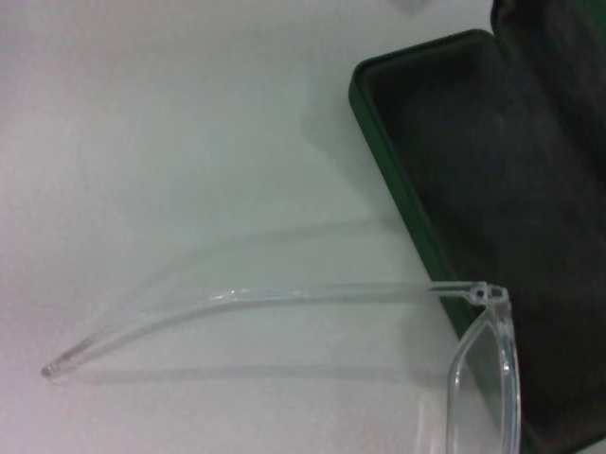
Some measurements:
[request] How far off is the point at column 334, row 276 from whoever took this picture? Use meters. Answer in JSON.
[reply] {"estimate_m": 0.217}
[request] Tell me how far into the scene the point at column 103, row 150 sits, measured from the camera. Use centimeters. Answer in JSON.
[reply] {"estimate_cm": 22.1}
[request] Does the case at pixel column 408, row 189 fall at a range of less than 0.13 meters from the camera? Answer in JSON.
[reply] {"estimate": false}
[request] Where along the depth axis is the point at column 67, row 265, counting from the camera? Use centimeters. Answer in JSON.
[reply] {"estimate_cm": 20.6}
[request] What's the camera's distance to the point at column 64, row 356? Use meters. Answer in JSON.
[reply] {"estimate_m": 0.196}
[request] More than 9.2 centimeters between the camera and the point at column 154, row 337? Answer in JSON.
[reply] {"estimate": true}
